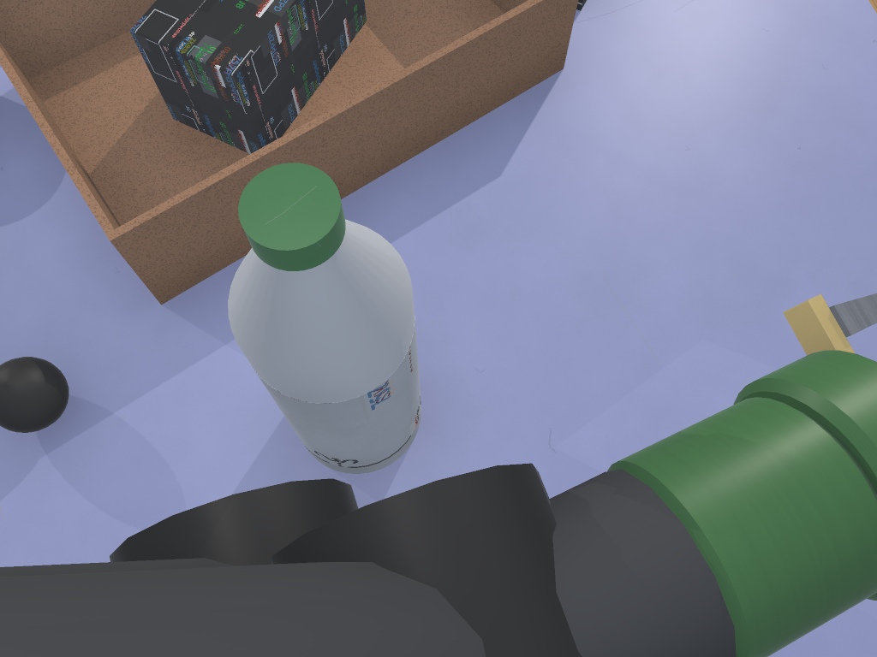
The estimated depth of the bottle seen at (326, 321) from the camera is 25.1 cm.
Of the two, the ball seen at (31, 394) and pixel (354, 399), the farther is the ball seen at (31, 394).
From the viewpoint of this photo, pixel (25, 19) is 46.9 cm away.
